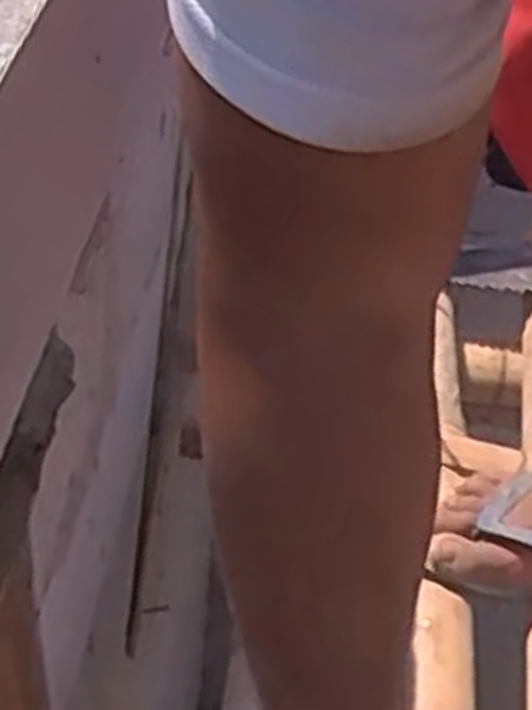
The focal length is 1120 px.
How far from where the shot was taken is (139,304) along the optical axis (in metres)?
1.00

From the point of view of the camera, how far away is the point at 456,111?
0.31 metres

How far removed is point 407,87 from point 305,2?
35 millimetres

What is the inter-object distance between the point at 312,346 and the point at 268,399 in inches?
0.96

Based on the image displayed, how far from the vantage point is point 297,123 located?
1.008ft

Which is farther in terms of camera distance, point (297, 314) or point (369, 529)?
point (369, 529)

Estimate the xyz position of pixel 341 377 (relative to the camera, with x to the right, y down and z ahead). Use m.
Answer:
(0.025, 0.008, 0.375)

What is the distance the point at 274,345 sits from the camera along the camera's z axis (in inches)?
14.49

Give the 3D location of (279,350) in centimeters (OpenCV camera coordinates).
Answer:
(0.4, -0.2, 36.9)

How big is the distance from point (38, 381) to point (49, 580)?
0.650 ft

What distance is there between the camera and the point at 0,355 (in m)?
0.56

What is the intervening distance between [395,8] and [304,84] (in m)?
0.03

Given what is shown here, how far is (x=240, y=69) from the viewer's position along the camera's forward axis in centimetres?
30.9

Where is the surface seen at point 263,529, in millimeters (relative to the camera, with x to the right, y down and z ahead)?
(-1, 63, 404)

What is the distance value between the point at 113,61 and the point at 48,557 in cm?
33.4

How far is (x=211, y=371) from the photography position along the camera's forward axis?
0.38m

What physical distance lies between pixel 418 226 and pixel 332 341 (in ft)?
0.17

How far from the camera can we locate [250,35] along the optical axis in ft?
0.98

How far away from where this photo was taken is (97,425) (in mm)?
876
